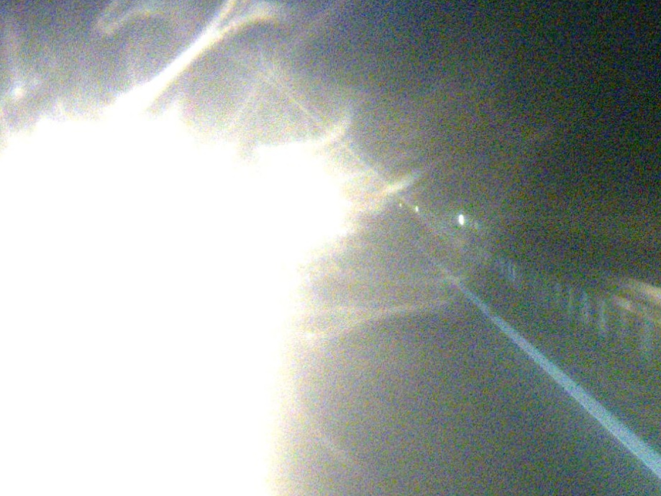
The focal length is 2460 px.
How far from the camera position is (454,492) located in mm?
12386

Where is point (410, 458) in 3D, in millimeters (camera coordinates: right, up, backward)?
(463, -1212, -14283)

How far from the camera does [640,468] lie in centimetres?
1353

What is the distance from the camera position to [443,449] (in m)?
14.4

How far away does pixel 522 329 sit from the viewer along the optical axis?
2716 centimetres

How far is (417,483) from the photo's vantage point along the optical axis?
1253 cm

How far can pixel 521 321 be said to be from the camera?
1126 inches

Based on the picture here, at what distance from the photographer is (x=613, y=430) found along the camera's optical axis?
1560 centimetres

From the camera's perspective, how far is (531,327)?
2780 cm

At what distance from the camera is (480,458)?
14232 mm
